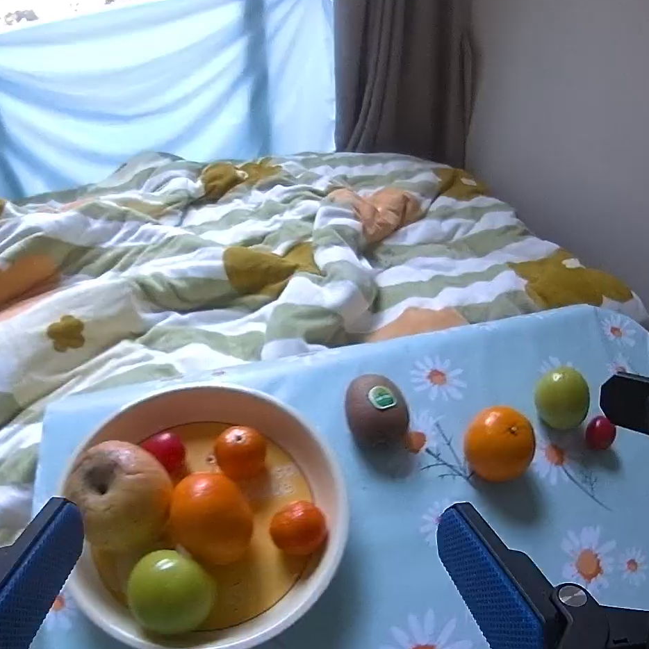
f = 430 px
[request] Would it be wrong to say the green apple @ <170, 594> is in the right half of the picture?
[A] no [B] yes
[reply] B
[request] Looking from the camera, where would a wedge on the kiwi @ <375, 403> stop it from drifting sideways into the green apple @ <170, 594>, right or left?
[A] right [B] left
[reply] B
